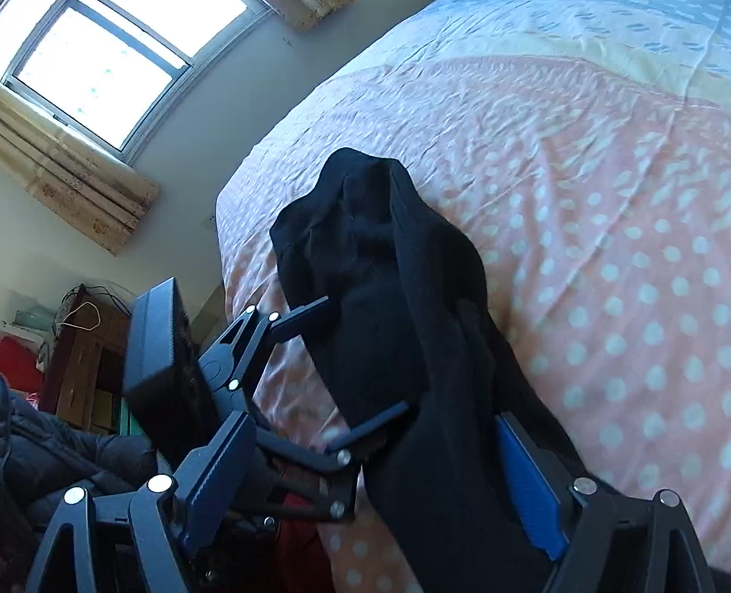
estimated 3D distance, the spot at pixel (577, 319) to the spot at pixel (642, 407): 5.4 cm.
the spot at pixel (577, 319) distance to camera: 13.6 cm.
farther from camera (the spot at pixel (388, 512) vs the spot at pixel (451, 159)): The spot at pixel (451, 159).
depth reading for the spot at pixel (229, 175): 134.1 cm.
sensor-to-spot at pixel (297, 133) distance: 51.6 cm.
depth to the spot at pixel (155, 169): 119.4 cm.
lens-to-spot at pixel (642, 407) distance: 9.4 cm.
